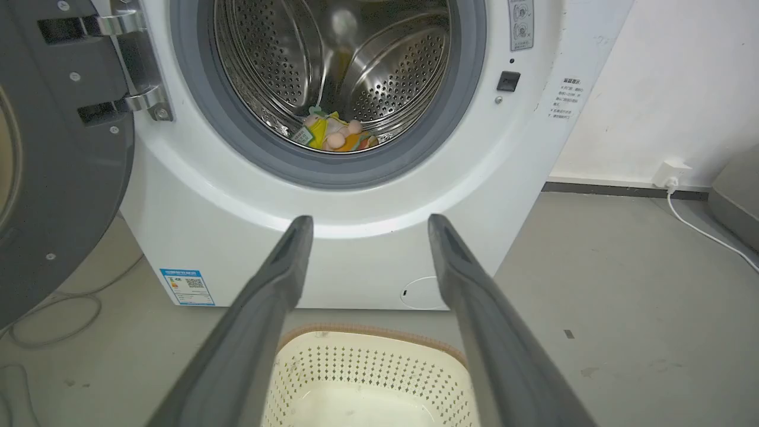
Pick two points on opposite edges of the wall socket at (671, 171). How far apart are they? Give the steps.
Physical span ≈ 11.8 cm
Edges: (659, 187), (681, 161)
Span in pixels = √((681 − 659)² + (187 − 161)²) = 34 px
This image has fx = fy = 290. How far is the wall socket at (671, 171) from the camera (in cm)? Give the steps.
Distance = focal length × physical span / span in pixels = 290 × 11.8 / 34 = 100.6 cm
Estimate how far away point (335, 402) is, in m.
0.480
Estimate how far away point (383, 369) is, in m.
0.465
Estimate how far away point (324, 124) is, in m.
0.575
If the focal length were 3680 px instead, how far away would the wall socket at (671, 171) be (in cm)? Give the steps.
Distance = focal length × physical span / span in pixels = 3680 × 11.8 / 34 = 1277.2 cm
